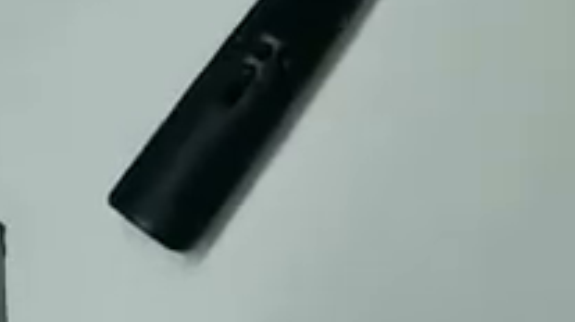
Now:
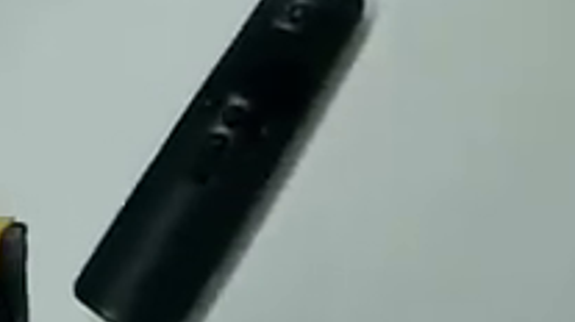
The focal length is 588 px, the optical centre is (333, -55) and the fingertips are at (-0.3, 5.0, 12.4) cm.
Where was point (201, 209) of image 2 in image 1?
[227, 132]
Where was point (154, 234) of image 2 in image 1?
[185, 150]
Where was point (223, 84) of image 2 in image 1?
[255, 26]
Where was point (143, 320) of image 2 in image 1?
[171, 226]
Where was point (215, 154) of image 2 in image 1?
[244, 82]
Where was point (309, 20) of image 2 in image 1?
out of view
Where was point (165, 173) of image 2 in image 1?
[199, 97]
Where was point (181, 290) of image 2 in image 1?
[207, 201]
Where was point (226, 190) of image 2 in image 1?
[250, 117]
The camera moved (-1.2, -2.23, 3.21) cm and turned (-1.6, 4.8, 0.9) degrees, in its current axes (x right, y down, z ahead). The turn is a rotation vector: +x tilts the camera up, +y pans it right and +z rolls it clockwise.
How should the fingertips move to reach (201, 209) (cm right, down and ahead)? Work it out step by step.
In image 1: (227, 132)
Lens distortion: too large to triangulate
Depth by eye: about 17.0 cm
Right of the camera: about -4.2 cm
Down from the camera: about 8.4 cm
Offset = (right, down, depth) - fingertips = (-4.2, 8.4, 17.0) - (-0.3, 5.0, 12.4) = (-3.9, 3.4, 4.6) cm
Between the fingers? no
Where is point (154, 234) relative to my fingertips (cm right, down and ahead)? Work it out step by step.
In image 1: (185, 150)
Lens distortion: too large to triangulate
Depth by eye: about 16.3 cm
Right of the camera: about -5.7 cm
Down from the camera: about 9.1 cm
Offset = (right, down, depth) - fingertips = (-5.7, 9.1, 16.3) - (-0.3, 5.0, 12.4) = (-5.4, 4.1, 3.9) cm
Between the fingers? no
